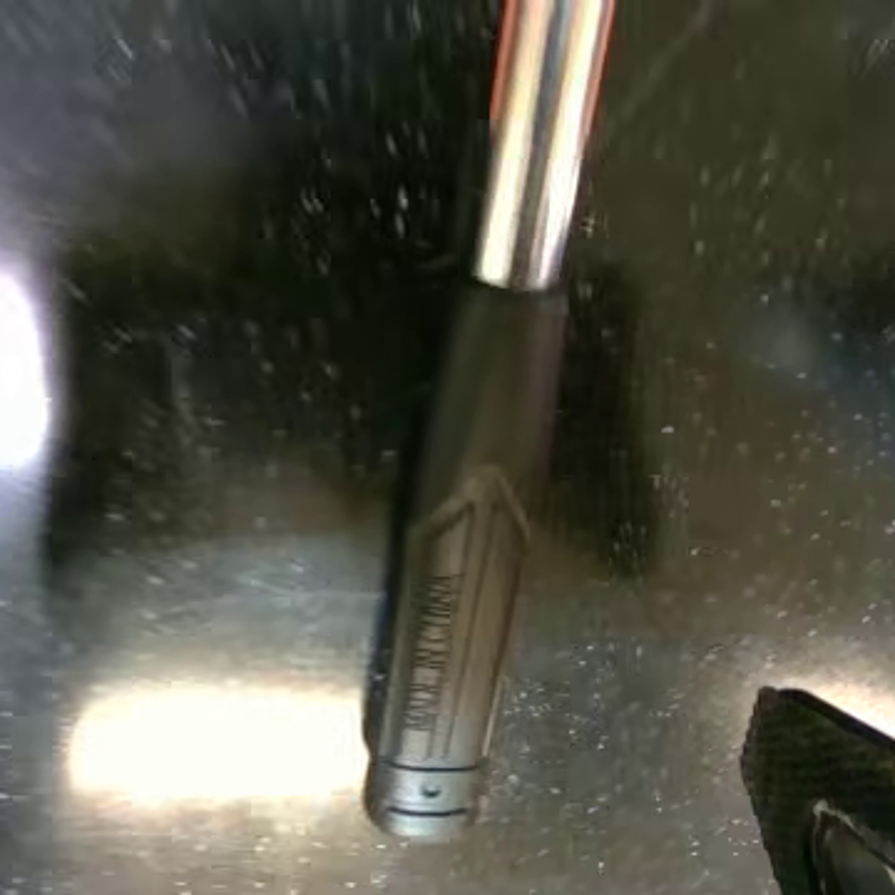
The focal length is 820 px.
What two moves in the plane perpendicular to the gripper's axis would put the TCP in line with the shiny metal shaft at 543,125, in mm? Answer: 19 mm to the right, 64 mm up
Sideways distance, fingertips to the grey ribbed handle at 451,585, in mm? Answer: 11 mm to the right
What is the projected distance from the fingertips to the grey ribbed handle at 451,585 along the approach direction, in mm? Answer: Approx. 14 mm
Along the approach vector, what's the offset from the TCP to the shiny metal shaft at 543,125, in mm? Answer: Approx. 23 mm
